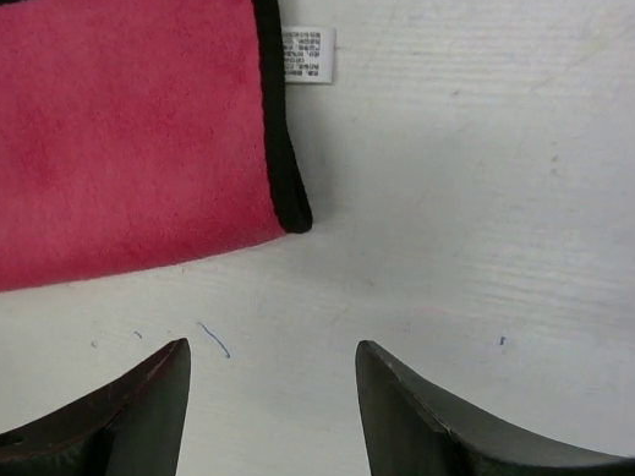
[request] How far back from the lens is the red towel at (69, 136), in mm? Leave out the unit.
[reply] 229
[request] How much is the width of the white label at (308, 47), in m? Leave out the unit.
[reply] 0.020
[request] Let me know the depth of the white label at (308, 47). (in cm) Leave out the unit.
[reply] 19.1
